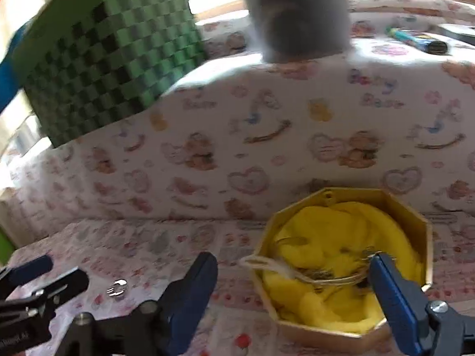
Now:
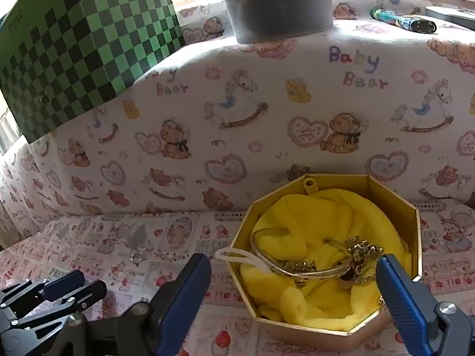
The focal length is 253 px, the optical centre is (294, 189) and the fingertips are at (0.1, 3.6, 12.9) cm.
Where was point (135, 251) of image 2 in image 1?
[157, 256]
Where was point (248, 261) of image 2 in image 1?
[270, 268]
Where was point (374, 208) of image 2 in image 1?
[389, 220]
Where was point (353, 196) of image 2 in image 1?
[370, 208]
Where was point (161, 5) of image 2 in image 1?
[185, 20]
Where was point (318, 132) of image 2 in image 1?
[338, 148]
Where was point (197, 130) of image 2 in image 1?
[222, 143]
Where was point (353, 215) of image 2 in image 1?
[369, 226]
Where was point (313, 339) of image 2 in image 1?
[328, 341]
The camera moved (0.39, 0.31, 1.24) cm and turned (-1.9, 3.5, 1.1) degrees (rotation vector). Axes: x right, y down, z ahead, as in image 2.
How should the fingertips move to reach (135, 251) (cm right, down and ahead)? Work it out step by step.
Same point in image 1: (157, 256)
Lens distortion: too large to triangulate
Depth by eye ~ 21.6 cm
Right of the camera ~ -16.3 cm
Down from the camera ~ 6.4 cm
Offset = (right, down, depth) - fingertips = (-16.3, 6.4, 21.6) - (0.1, 3.6, 12.9) = (-16.4, 2.8, 8.7) cm
Is that point where the fingertips would close? no
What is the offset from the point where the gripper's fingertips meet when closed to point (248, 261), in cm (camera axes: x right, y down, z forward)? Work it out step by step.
Same point in image 1: (270, 268)
Lens distortion: small
With the camera's turn undone = (270, 268) rotated by (1.9, -3.5, -1.1) degrees = (256, 260)
Disparity in x = 256 - 248 = 8 px, too small to triangulate
Depth by eye ~ 14.1 cm
Right of the camera ~ -2.7 cm
Down from the camera ~ 4.2 cm
Offset = (right, down, depth) - fingertips = (-2.7, 4.2, 14.1) - (0.1, 3.6, 12.9) = (-2.8, 0.6, 1.2) cm
Is that point where the fingertips would close? maybe
